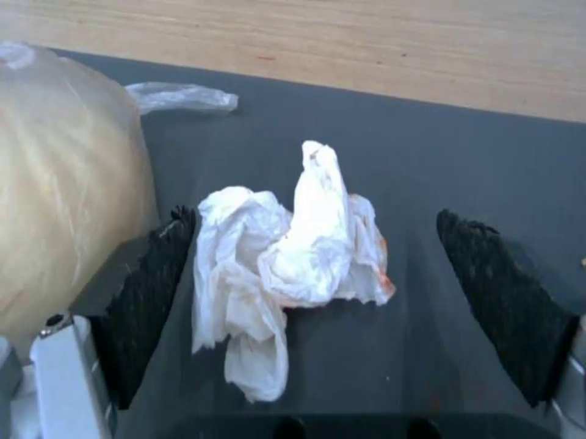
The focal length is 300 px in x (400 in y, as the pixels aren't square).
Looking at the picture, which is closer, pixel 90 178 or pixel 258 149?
pixel 90 178

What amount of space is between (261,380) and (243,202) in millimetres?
41

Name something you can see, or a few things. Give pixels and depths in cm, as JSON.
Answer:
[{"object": "crumpled tissue", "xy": [287, 256], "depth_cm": 9.2}]

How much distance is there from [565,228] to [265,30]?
8.21 inches

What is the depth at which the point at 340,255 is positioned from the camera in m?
0.095

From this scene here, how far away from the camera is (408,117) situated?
0.181 m

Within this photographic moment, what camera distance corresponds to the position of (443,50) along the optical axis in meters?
0.236

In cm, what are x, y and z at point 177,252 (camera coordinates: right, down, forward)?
(-4.1, 0.8, 10.5)

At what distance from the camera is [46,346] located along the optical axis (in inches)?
2.40

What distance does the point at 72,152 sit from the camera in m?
0.085

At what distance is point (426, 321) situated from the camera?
11.5 cm

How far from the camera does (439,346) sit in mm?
110

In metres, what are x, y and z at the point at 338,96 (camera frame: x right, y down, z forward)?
(0.028, -0.059, 0.186)

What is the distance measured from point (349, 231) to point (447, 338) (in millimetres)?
53

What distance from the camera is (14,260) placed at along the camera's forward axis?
0.237 ft

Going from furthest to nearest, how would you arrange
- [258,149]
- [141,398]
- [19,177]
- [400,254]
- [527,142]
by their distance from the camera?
[527,142] > [258,149] > [400,254] > [141,398] > [19,177]

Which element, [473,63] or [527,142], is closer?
[527,142]

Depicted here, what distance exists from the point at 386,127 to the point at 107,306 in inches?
6.05
